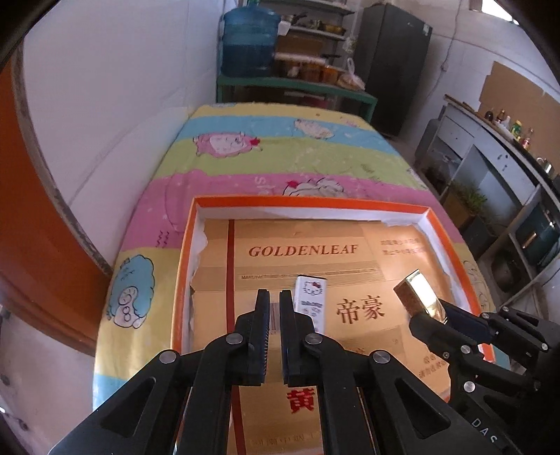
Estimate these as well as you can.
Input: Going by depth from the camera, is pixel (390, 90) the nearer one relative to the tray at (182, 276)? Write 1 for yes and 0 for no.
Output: 0
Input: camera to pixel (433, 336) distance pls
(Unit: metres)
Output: approximately 0.097 m
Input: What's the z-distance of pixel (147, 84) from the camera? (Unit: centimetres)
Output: approximately 21.9 cm
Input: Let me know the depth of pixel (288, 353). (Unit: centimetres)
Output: approximately 7.4 cm
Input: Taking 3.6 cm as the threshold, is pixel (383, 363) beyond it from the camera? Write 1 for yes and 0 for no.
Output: 1
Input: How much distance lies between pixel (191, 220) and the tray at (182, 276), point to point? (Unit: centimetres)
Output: approximately 5.5 cm
